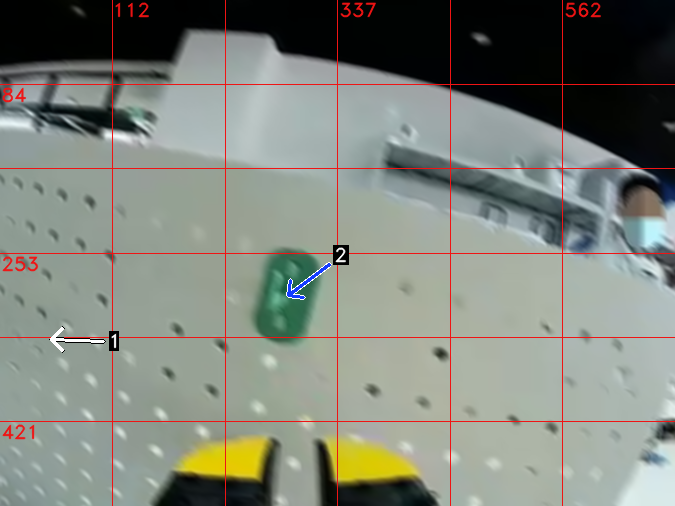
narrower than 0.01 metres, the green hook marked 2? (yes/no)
No
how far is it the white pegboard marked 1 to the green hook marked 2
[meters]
0.158
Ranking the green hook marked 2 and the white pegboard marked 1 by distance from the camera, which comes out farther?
white pegboard
